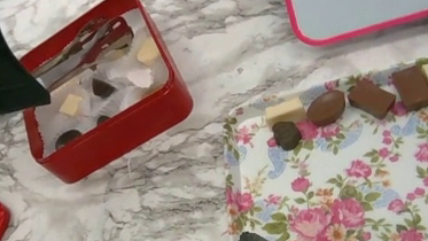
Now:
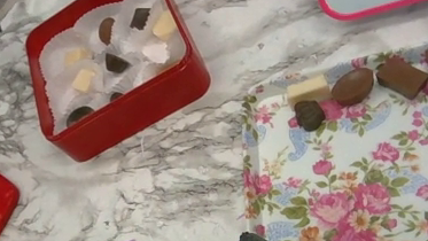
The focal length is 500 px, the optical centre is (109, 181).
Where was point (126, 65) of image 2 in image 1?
[112, 90]
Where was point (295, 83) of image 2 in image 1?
[272, 105]
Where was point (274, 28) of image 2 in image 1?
[252, 53]
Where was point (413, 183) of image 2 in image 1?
[385, 197]
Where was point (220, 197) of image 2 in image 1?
[205, 215]
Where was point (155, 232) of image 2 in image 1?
out of view
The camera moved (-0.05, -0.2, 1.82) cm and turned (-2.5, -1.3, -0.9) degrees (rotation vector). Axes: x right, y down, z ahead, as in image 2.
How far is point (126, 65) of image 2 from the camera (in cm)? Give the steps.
In image 1: (112, 90)
Lens distortion: small
Corrected for the turn = (112, 90) rotated by (2.5, 1.3, 0.9) degrees = (125, 67)
Parallax in y = 67 - 65 = 2 px, too small to triangulate
Depth ≈ 58.8 cm
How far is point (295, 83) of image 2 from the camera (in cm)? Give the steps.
In image 1: (272, 105)
Lens distortion: small
Corrected for the turn = (272, 105) rotated by (2.5, 1.3, 0.9) degrees = (287, 85)
Parallax in x = 287 - 295 = -8 px, too small to triangulate
Depth ≈ 45.8 cm
